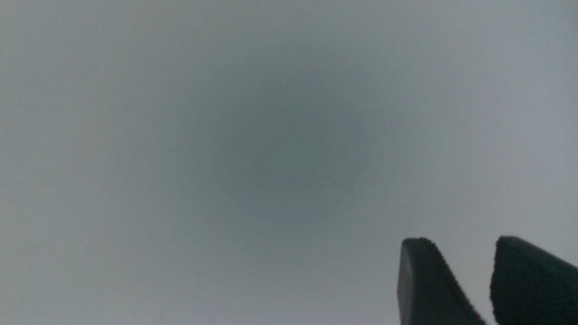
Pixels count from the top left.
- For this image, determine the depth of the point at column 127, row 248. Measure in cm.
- 31.8 centimetres.
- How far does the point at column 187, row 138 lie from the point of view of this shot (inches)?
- 12.4 inches.
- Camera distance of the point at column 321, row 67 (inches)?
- 12.5 inches.
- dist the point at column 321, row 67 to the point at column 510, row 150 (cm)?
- 16.6 centimetres.
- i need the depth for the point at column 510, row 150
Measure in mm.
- 333 millimetres.
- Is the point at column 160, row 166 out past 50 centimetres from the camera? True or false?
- False.
